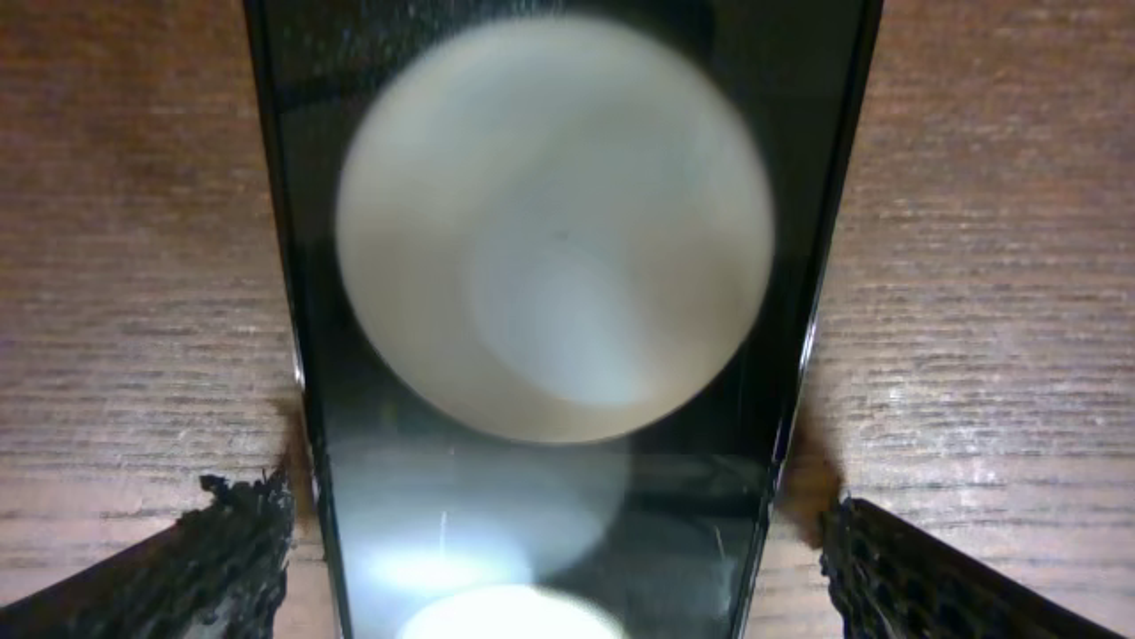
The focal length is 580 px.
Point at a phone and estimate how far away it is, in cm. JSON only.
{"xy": [600, 533], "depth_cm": 9.8}
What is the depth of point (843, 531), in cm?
9.7
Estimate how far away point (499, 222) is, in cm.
7.9
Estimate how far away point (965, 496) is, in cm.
9.7
